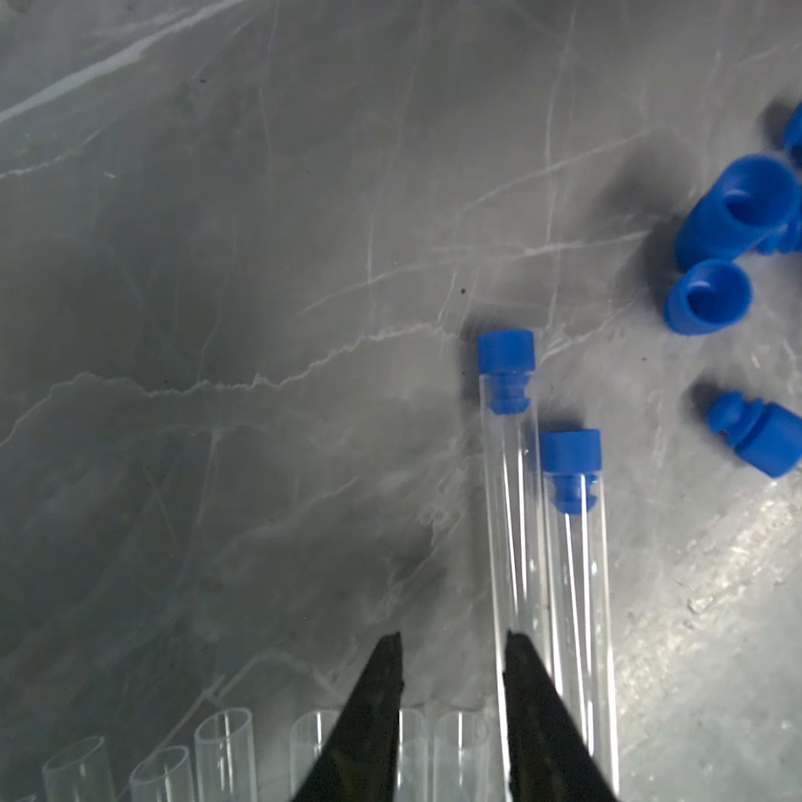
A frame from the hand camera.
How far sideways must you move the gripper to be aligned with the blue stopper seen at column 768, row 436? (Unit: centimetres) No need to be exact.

7 cm right

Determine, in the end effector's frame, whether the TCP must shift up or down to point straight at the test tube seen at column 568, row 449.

Up

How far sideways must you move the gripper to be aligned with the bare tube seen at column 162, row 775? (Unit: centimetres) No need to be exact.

10 cm left

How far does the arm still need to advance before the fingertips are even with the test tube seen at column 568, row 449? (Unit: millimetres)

~34 mm

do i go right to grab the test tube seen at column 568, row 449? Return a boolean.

True

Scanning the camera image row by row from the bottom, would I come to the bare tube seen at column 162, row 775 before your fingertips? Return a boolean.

True

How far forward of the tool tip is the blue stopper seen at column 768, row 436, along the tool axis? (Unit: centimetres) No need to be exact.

~3 cm

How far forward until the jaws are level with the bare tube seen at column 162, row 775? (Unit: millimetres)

~14 mm

